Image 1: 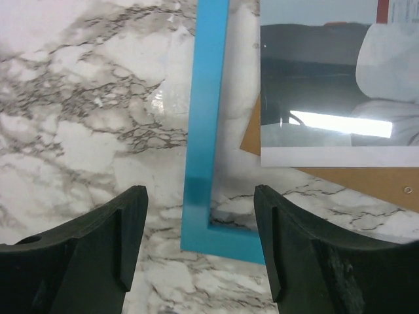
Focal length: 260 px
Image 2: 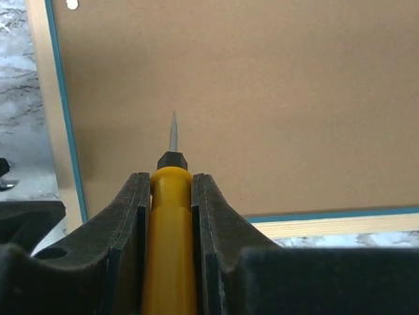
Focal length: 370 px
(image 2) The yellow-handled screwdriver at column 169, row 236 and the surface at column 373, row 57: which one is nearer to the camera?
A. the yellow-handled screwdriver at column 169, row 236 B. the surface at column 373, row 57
A
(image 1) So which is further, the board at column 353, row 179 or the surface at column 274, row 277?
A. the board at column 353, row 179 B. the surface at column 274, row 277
A
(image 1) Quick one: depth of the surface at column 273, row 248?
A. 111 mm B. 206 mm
A
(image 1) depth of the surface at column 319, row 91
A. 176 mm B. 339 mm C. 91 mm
A
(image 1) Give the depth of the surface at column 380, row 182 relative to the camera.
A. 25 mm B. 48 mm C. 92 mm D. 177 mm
D
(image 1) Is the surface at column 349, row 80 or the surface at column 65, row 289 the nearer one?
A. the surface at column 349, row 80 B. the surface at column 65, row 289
B
